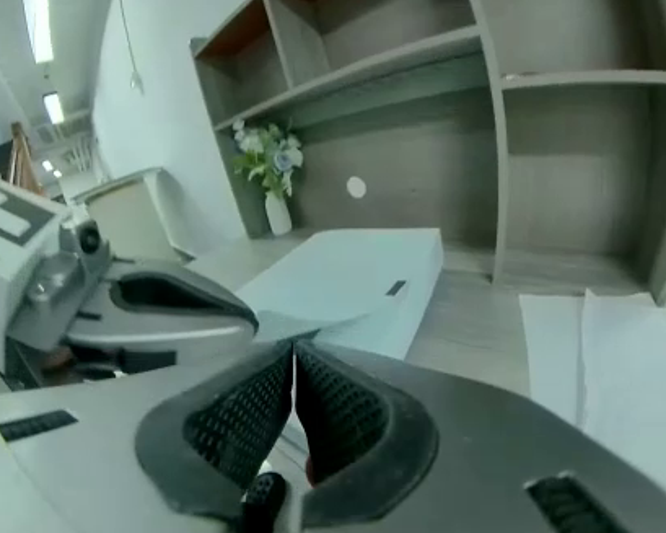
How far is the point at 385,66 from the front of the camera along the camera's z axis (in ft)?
0.93

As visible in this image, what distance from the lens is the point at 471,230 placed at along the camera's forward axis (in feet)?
1.47

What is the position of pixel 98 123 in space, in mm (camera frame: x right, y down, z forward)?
(-3208, -1863, 2090)

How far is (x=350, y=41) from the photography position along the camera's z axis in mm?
353

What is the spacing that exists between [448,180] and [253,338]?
433 millimetres

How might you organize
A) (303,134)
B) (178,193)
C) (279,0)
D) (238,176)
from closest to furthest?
(279,0), (303,134), (238,176), (178,193)

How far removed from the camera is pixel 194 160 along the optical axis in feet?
3.04

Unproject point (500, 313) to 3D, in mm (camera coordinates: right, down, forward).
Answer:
(217, 66, 297)

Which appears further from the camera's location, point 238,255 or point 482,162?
point 238,255

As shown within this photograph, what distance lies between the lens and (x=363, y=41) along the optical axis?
343 mm

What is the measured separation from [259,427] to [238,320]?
7.0 centimetres

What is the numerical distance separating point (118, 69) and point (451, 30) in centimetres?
217.5

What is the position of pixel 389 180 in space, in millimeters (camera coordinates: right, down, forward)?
(122, -177, 489)

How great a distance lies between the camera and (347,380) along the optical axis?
0.266 ft

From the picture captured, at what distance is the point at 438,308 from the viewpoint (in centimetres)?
33.4

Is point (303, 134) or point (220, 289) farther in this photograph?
point (303, 134)

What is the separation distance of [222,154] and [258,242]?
267 mm

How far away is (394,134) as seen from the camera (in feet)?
1.41

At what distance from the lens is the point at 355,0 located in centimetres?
29.7

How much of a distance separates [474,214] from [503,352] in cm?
27.1

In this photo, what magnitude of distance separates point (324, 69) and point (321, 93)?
0.06 metres

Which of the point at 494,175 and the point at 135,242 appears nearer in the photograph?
the point at 494,175

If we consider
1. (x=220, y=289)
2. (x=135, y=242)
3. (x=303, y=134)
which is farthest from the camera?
(x=135, y=242)
